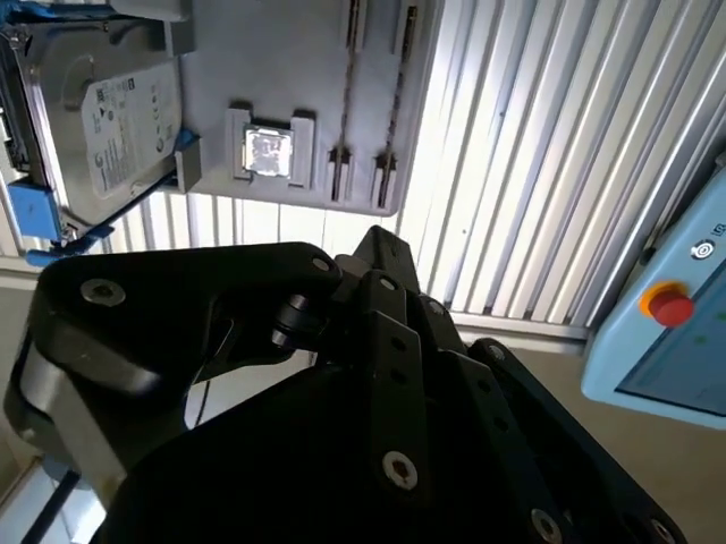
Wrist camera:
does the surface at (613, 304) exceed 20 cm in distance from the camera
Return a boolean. true
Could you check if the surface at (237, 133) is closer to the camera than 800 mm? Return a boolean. true
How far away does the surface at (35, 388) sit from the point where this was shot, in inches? 2.9 in
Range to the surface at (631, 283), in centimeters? 38.8 cm
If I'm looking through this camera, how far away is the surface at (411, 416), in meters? 0.074 m
